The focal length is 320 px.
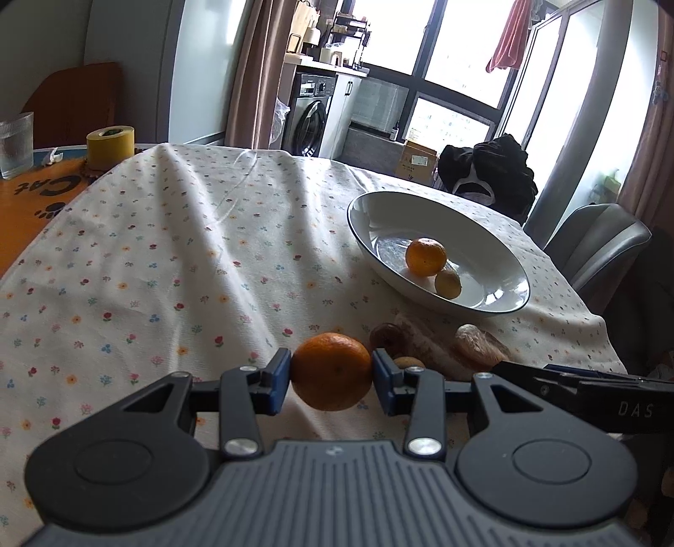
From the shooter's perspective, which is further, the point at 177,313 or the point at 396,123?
the point at 396,123

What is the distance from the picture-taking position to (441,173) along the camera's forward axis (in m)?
1.20

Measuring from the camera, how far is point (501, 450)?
0.173ft

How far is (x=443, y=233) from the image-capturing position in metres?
0.37

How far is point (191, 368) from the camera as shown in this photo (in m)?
0.17

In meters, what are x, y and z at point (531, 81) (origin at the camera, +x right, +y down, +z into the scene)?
(1.503, -1.495, 1.636)

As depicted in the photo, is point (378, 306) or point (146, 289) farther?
point (378, 306)

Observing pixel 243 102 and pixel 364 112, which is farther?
pixel 364 112

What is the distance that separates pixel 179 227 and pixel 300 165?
0.751ft

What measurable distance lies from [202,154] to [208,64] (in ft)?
2.13

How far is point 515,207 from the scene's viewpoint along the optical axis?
1102mm

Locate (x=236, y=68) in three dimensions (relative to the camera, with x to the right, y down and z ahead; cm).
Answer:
(-35.7, -79.1, 93.5)

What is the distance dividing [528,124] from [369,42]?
5.379 feet

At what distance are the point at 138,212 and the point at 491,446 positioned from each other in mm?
345

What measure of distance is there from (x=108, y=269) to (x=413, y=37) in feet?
9.74

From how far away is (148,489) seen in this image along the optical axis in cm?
4.1

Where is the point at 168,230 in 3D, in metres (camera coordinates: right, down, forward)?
(-0.157, -0.048, 0.270)

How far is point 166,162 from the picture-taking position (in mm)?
375

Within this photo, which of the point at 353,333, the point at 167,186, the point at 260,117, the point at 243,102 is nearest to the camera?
the point at 353,333

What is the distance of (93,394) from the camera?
13.6 cm

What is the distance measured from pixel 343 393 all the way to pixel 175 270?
0.580 feet

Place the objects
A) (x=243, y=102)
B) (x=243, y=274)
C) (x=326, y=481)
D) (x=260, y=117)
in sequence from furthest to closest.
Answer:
(x=260, y=117)
(x=243, y=102)
(x=243, y=274)
(x=326, y=481)

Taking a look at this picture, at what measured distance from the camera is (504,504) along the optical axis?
0.125 ft
